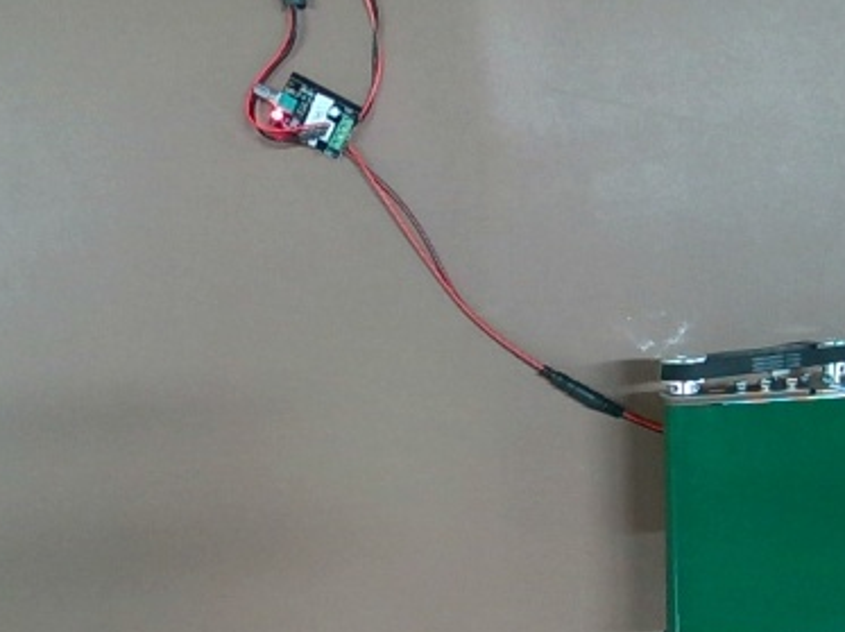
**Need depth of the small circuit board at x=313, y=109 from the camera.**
About 54.1 centimeters.

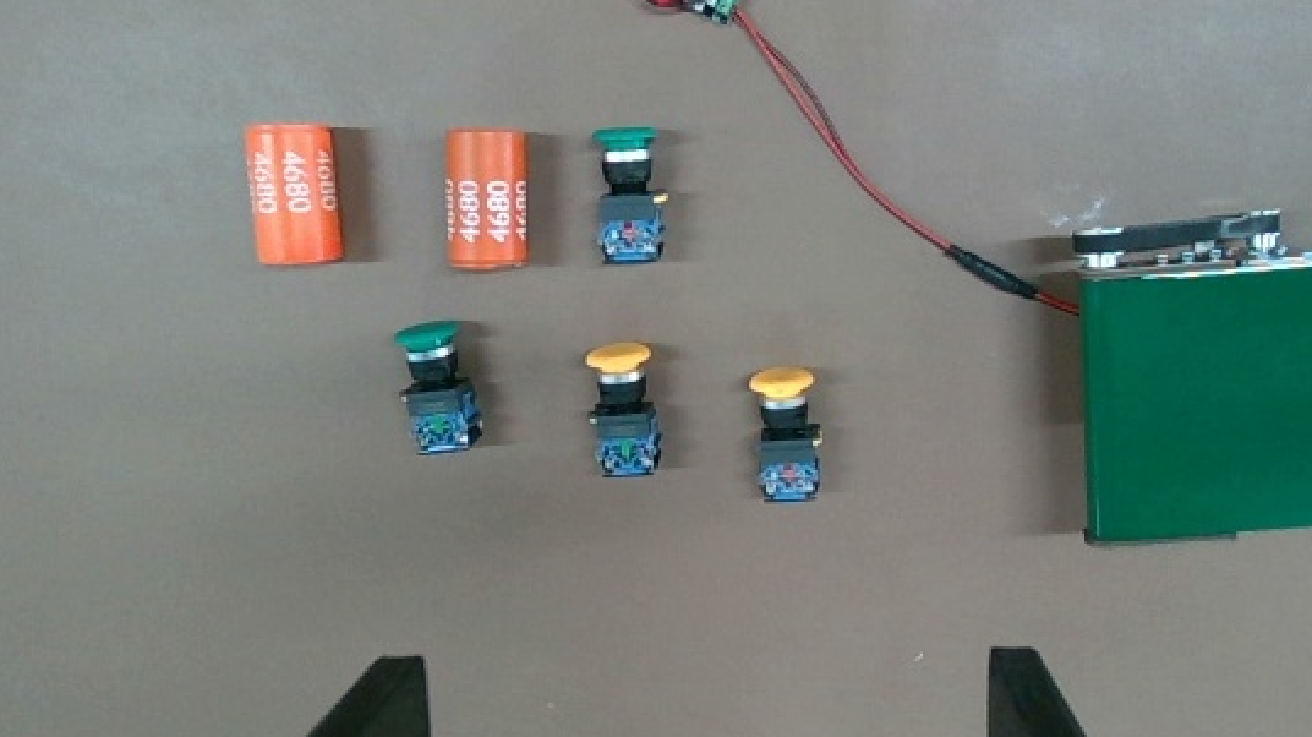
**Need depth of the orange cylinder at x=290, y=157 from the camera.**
About 54.2 centimeters.

